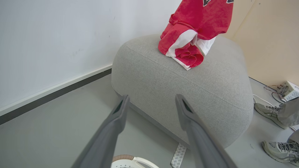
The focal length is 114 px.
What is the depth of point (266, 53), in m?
1.251
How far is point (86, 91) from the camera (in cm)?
64.0
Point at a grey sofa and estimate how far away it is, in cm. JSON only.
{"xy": [186, 86], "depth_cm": 36.6}
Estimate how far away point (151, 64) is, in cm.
40.5
